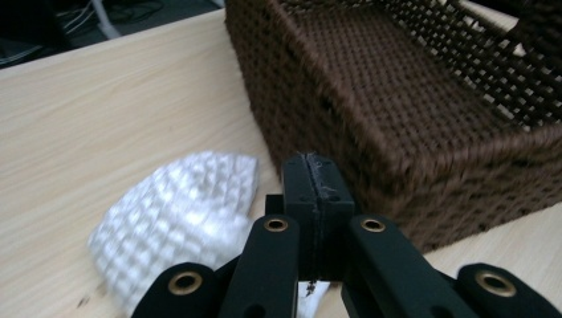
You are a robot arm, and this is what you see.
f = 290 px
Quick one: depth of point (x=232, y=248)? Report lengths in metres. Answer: 0.156 metres
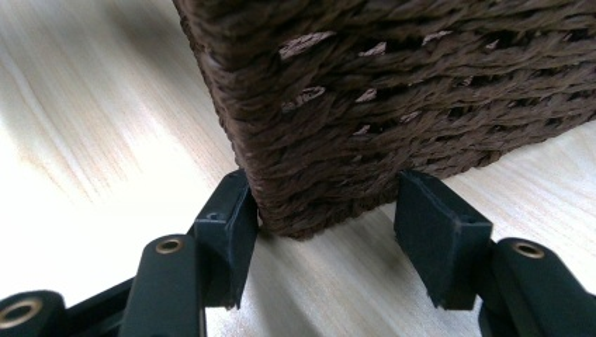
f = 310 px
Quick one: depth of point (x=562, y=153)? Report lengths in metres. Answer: 0.123 metres
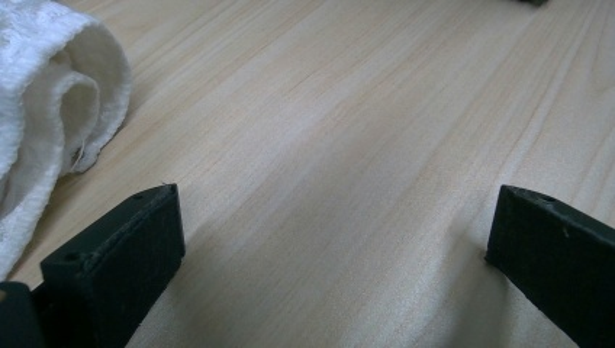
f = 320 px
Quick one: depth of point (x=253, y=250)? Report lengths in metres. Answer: 0.099 metres
